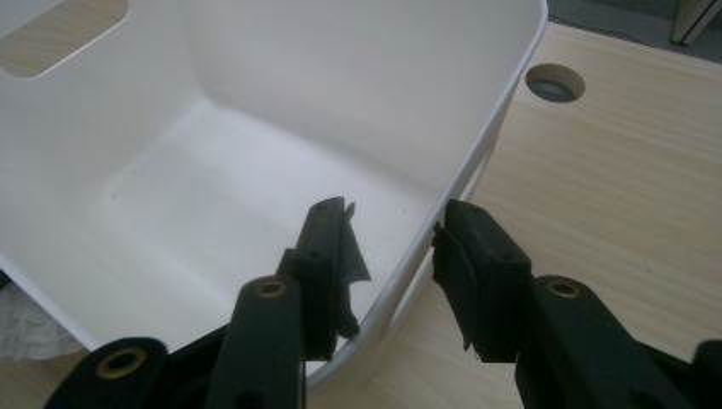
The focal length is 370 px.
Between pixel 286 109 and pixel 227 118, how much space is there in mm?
58

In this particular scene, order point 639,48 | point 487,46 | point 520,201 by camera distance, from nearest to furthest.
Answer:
1. point 487,46
2. point 520,201
3. point 639,48

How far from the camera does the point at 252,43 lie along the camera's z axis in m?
0.267

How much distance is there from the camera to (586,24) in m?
1.394

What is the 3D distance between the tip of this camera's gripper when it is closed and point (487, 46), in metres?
0.131

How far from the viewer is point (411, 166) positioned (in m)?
0.258

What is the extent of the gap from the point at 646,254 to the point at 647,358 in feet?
0.772

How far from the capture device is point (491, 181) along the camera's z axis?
0.894 feet

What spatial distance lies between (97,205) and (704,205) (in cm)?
42.4

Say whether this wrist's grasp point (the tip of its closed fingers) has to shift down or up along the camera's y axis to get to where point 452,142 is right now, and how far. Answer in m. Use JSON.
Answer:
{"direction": "up", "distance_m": 0.046}

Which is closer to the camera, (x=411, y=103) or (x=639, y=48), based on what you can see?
(x=411, y=103)

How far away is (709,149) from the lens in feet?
0.910

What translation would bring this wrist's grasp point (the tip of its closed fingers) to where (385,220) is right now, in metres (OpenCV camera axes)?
(0.008, 0.005, 0.139)

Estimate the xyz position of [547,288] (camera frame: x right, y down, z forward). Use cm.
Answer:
(3.4, 1.5, 6.8)

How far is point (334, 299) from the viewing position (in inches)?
2.93

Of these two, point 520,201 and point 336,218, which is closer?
point 336,218

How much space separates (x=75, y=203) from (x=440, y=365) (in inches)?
10.31

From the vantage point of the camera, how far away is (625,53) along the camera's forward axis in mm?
335

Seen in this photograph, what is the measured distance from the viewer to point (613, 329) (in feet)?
0.190

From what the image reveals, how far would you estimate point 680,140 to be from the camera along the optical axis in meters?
0.283

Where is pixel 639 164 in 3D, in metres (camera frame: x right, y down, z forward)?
(0.208, -0.030, 0.274)

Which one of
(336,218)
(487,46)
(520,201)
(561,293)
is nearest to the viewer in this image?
(561,293)

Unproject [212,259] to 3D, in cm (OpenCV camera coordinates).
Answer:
(-9.7, 3.6, 24.1)

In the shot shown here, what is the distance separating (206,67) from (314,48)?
105 mm

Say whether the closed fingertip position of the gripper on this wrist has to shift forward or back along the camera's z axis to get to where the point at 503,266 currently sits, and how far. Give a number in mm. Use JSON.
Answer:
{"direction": "back", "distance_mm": 43}

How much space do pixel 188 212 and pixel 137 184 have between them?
5.2 centimetres

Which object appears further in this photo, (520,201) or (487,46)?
(520,201)
